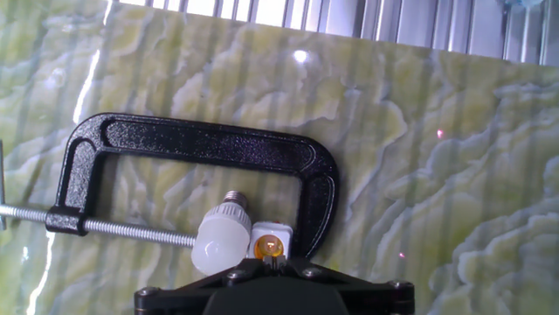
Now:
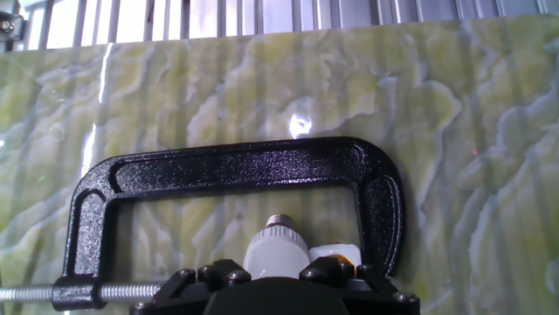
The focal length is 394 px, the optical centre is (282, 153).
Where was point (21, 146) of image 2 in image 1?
[26, 83]
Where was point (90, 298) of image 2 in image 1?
[76, 228]
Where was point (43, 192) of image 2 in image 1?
[43, 130]
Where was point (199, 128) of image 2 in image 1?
[183, 100]
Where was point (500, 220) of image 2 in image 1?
[409, 228]
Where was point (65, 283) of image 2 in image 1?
[56, 212]
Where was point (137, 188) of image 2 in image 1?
[123, 145]
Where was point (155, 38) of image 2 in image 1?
[155, 5]
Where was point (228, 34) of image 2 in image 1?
[223, 16]
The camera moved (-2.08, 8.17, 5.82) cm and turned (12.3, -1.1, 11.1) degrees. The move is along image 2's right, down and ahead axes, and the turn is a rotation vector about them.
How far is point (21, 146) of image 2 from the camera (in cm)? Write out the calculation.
In image 1: (26, 83)
Lens distortion: small
With the camera's turn undone = (26, 83) rotated by (-12.3, 1.1, -11.1) degrees = (37, 217)
Disparity in y = 217 - 146 = 71 px
Pixels from centre = 217 - 153 = 64 px
Depth = (focal length * move down - pixels from centre * move ahead) / disparity = (394 * 8.17 - 64 * 5.82) / 71 = (3218.98 - 372.48) / 71 = 2846.5 / 71 = 40.1 cm
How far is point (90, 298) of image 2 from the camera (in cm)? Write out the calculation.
In image 1: (76, 228)
Lens distortion: small
With the camera's turn undone = (76, 228) rotated by (-12.3, 1.1, -11.1) degrees = (98, 361)
Disparity in y = 361 - 298 = 63 px
Pixels from centre = 361 - 153 = 208 px
Depth = (focal length * move down - pixels from centre * move ahead) / disparity = (394 * 8.17 - 208 * 5.82) / 63 = (3218.98 - 1210.56) / 63 = 2008.42 / 63 = 31.9 cm
